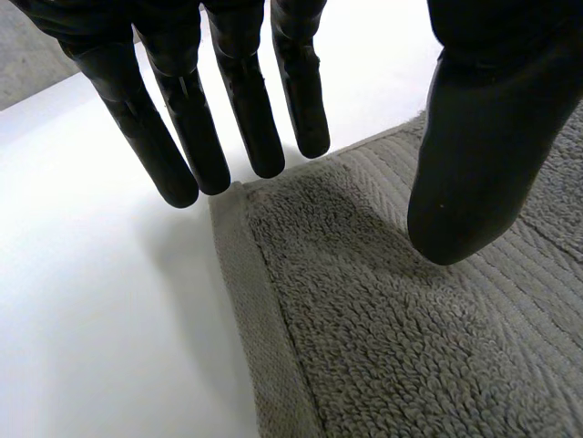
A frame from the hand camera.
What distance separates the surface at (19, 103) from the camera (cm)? Depth: 44.8 centimeters.
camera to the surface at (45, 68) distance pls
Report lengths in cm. Maybe 47.1 centimeters.
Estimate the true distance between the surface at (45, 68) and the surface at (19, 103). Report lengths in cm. Roughly 6.0 centimeters.
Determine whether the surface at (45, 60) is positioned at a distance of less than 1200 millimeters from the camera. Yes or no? Yes.
